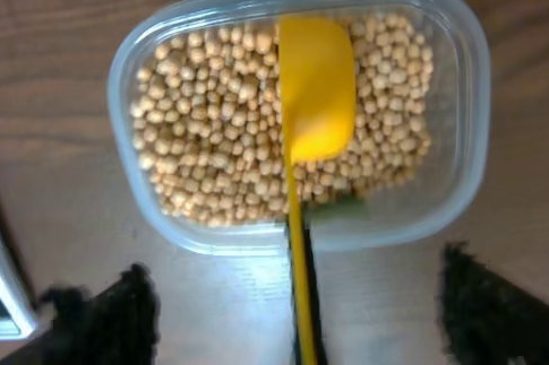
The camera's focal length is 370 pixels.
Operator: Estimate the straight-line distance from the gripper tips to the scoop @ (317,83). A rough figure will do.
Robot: Approx. 9 centimeters
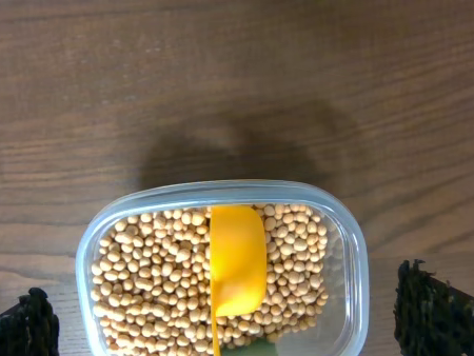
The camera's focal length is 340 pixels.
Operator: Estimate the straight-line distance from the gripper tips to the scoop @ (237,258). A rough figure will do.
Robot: Approx. 10 centimeters
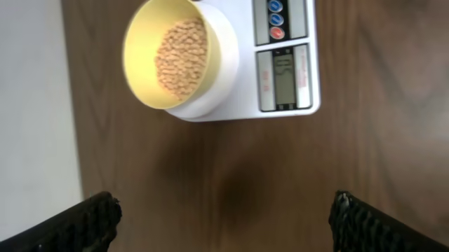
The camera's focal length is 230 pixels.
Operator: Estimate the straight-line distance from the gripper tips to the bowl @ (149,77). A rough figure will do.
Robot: Approx. 23 centimeters
